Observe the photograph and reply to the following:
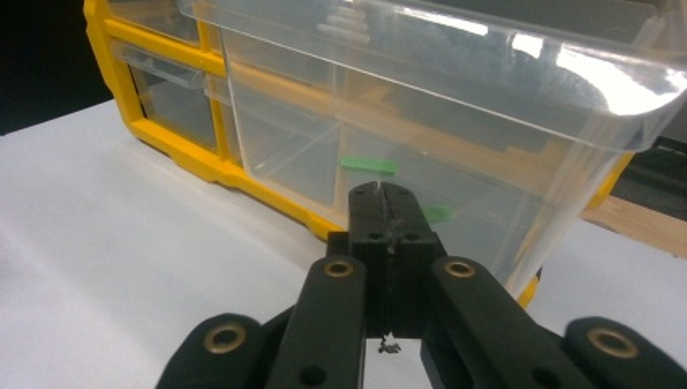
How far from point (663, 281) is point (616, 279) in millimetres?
39

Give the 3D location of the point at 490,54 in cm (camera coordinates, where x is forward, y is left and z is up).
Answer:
(7.3, -3.1, 2.9)

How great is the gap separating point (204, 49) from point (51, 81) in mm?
526

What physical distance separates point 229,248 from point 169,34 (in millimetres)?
170

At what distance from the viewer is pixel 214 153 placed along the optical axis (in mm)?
319

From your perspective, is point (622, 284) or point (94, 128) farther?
point (94, 128)

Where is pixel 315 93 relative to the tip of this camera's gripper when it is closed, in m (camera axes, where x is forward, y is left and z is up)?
(0.016, 0.019, 0.043)

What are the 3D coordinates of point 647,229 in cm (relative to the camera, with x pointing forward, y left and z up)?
(35.0, -30.5, -3.6)

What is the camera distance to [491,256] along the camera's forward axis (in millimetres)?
116

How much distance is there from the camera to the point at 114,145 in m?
0.363

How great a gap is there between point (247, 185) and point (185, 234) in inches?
2.46

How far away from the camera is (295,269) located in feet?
0.853

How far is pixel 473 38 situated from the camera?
74mm

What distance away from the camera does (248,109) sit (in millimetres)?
166

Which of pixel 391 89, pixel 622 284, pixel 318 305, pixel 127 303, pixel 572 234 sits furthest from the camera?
pixel 572 234

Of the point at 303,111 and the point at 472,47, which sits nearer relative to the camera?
the point at 472,47

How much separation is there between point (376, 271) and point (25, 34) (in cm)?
74.2

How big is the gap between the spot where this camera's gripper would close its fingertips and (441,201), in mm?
25

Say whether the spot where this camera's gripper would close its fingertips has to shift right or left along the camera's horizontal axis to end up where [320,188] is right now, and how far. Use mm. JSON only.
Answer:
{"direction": "left", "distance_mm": 19}

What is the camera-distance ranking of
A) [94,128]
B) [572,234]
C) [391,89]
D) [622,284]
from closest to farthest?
[391,89]
[622,284]
[572,234]
[94,128]

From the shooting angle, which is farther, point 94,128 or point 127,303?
point 94,128

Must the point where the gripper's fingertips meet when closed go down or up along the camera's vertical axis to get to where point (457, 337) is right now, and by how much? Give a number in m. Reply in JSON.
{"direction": "down", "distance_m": 0.018}

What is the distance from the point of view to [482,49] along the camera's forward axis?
74 millimetres

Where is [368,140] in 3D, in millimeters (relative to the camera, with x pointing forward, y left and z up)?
(124, -9, 19)

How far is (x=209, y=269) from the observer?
0.255 metres

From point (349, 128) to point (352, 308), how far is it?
0.261ft

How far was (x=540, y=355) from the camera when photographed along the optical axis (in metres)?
0.051
